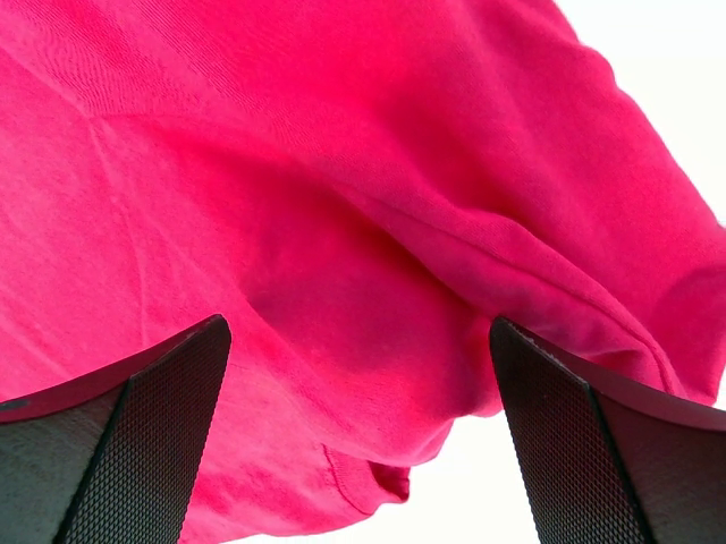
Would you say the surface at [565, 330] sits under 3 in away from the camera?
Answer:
No.
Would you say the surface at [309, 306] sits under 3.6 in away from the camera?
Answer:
No.
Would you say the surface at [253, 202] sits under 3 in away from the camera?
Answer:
No.
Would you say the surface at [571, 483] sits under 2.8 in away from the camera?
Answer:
No.
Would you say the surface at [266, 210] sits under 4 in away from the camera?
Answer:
No.
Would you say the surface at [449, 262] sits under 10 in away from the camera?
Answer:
Yes.
